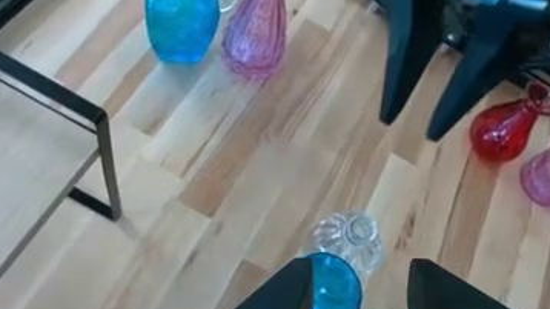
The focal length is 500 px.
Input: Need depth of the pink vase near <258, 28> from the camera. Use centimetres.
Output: 52.0 centimetres
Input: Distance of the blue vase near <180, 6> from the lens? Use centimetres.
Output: 47.7 centimetres
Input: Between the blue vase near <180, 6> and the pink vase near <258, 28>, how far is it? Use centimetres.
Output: 8.3 centimetres
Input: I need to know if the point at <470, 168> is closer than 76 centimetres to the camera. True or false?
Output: true
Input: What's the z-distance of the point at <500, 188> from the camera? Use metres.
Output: 0.574 metres
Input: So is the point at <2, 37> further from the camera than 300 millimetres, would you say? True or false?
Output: true
